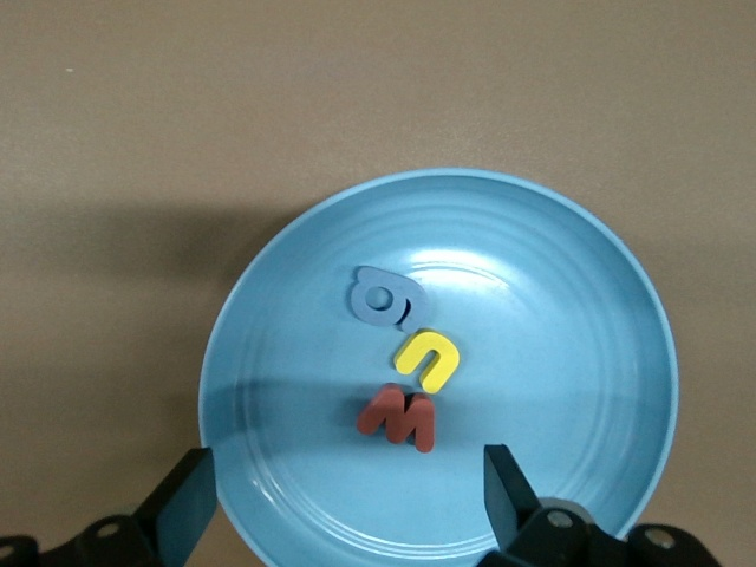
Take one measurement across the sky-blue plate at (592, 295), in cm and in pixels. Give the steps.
Physical size ≈ 19.2 cm
Edges: (202, 367), (677, 367)
Size in the image = 677 − 202 = 475 px
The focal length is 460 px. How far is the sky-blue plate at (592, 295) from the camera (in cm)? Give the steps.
Distance from the camera = focal length × physical size ÷ size in the image = 460 × 19.2 ÷ 475 = 18.6 cm
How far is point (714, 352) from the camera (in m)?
0.217
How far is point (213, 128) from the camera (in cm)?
19.0
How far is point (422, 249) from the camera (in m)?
0.192
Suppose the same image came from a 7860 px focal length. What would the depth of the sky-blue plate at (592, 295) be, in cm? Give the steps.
Distance from the camera = focal length × physical size ÷ size in the image = 7860 × 19.2 ÷ 475 = 317.7 cm
